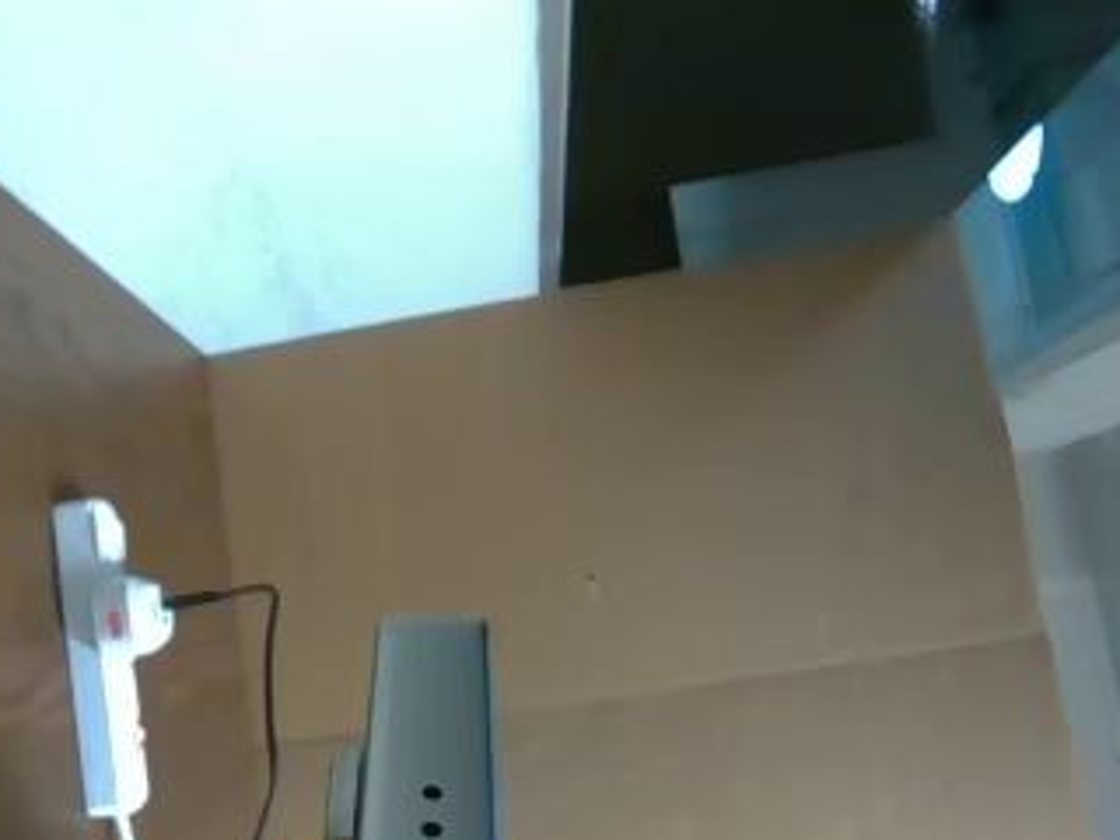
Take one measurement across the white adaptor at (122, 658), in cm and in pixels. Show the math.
Physical size ≈ 20.6 cm
Endpoints: (102, 500), (141, 806)
Apparent size = √((141 - 102)² + (806 - 500)²) = 308 px
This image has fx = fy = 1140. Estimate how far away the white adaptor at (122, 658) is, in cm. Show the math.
Depth = focal length · physical size / apparent size = 1140 · 20.6 / 308 = 76.2 cm
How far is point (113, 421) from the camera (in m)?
0.90
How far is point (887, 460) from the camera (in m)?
1.07
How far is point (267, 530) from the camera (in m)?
1.18
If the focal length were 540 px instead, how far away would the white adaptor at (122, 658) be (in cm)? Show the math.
Depth = focal length · physical size / apparent size = 540 · 20.6 / 308 = 36.1 cm
